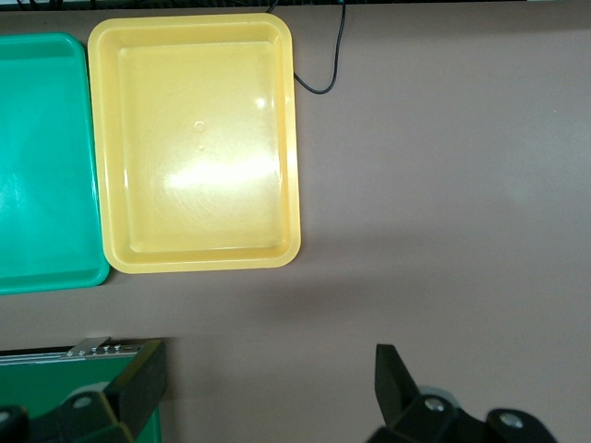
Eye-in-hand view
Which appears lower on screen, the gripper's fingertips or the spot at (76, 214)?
The gripper's fingertips
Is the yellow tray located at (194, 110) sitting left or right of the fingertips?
Left
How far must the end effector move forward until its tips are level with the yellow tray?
13.9 inches
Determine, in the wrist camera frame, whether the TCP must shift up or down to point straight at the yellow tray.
Up
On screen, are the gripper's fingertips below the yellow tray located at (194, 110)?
Yes
